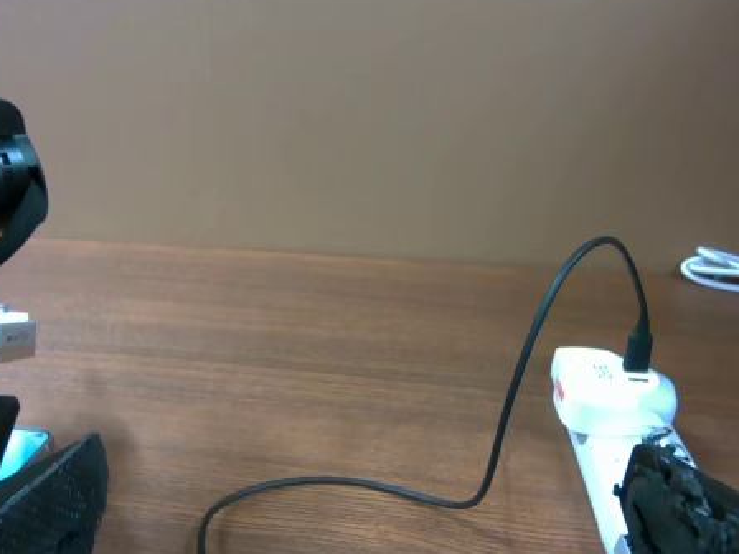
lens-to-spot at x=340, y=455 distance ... 0.35 meters
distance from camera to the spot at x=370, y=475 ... 0.34 meters
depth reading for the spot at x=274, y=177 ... 0.61 meters
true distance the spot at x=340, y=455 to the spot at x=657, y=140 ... 0.46 meters
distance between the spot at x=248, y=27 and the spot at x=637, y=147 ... 0.43 meters
